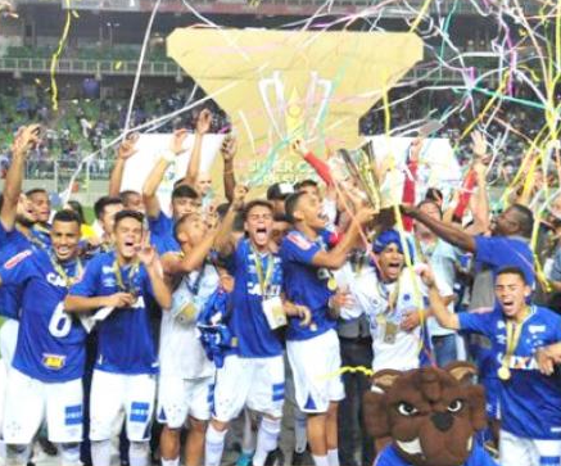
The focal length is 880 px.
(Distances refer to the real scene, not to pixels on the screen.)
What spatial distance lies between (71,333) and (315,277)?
1.51 m

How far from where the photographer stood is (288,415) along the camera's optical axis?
7.08 meters

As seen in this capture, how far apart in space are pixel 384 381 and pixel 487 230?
2.08m

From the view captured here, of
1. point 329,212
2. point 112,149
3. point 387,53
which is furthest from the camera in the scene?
point 112,149

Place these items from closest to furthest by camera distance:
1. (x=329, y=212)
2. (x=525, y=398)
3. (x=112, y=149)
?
(x=525, y=398)
(x=329, y=212)
(x=112, y=149)

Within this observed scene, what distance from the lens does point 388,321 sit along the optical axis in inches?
213

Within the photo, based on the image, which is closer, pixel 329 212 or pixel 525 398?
pixel 525 398

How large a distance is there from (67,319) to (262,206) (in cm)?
135

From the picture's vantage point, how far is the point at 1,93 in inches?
1470

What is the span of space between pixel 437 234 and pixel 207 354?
1597mm

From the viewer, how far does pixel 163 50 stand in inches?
1561

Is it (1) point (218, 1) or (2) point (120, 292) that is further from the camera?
(1) point (218, 1)

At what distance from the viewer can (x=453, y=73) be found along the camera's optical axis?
36923 mm

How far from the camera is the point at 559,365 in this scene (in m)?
4.45

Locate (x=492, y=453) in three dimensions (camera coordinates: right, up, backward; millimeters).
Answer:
(1159, -1209, -4808)

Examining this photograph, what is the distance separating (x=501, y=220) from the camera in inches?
222

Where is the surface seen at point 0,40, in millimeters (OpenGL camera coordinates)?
(-12332, 8484, -38536)

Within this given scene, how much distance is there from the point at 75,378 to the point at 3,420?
0.70 meters

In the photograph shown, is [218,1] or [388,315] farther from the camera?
[218,1]

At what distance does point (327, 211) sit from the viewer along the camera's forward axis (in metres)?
6.95

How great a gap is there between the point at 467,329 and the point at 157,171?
7.38ft

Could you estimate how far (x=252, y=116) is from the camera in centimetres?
1510

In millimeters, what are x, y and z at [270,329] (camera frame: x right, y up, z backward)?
(-64, -594, -5402)
